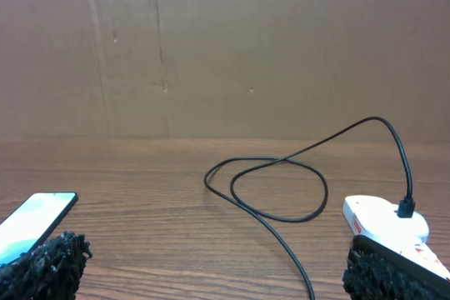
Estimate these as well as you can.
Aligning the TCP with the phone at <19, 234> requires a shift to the left.
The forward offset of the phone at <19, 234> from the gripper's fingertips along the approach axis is one hundred ninety-eight millimetres.
